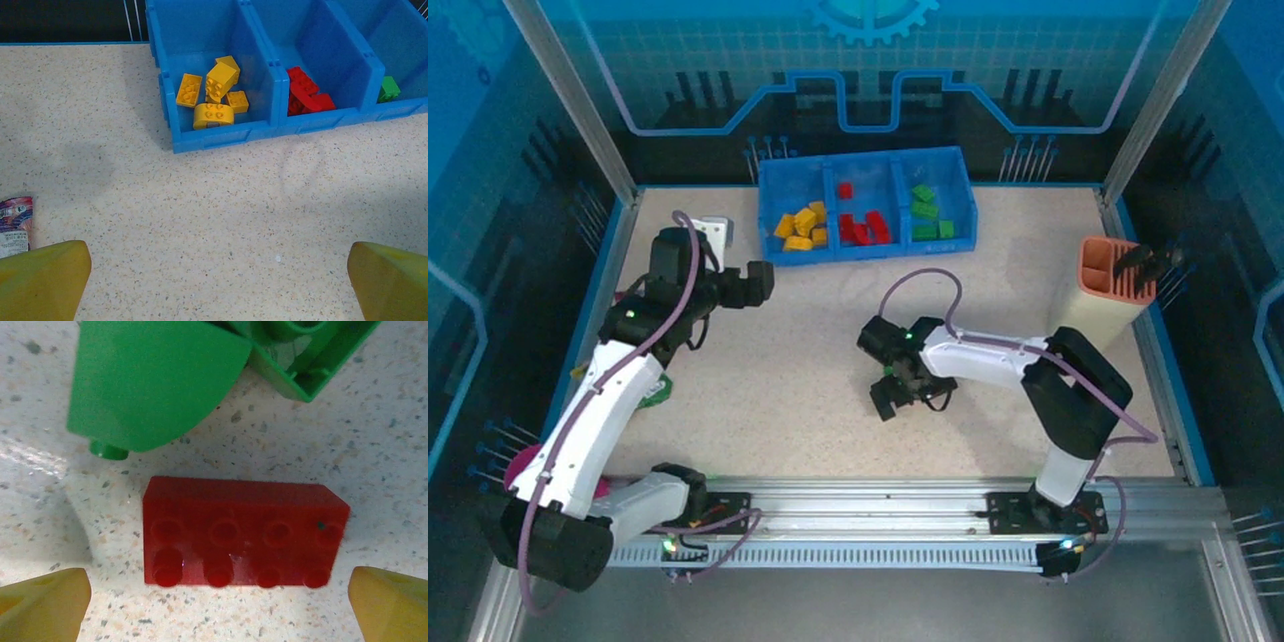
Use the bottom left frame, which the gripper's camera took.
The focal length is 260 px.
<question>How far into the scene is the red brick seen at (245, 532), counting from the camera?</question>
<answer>81 mm.</answer>
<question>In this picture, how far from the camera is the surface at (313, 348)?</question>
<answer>75 mm.</answer>
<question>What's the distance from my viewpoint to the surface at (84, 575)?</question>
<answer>91 mm.</answer>
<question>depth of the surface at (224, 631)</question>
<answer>121 mm.</answer>
